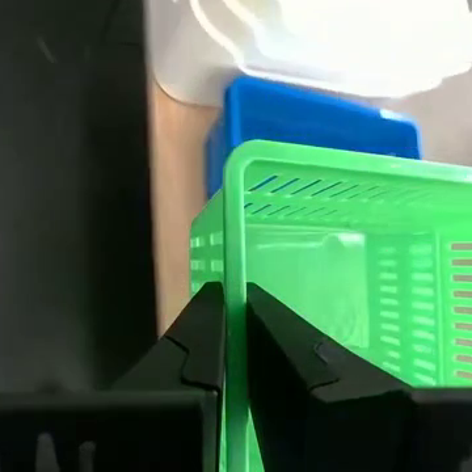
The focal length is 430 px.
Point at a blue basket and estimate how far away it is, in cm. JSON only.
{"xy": [273, 112], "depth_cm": 26.9}
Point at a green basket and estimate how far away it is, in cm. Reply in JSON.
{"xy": [435, 260], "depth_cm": 18.5}
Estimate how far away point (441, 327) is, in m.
0.18
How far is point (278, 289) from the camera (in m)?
0.18
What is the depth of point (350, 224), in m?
0.18
